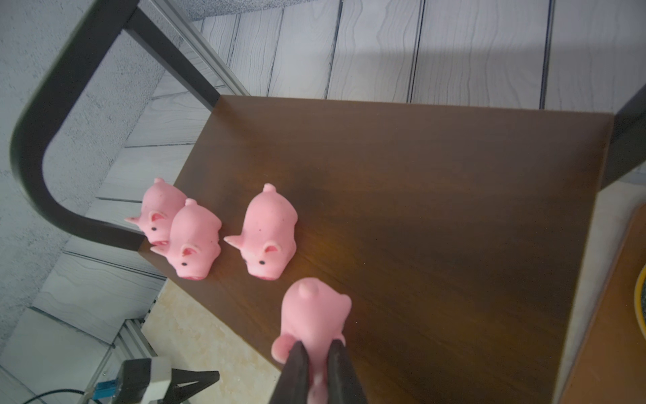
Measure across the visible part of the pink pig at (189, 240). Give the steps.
Actual size ≈ 3.4 cm
Edges: (171, 227), (215, 258)
Size in pixels = √((215 − 171)² + (258 − 227)²) = 54 px
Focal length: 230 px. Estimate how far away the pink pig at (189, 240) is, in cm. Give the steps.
Depth = focal length × actual size / size in pixels = 230 × 3.4 / 54 = 14.5 cm
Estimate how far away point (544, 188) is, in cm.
10.2
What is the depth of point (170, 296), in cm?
62.4
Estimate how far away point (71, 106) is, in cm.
14.5
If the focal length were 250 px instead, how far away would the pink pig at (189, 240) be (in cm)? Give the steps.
Depth = focal length × actual size / size in pixels = 250 × 3.4 / 54 = 15.7 cm
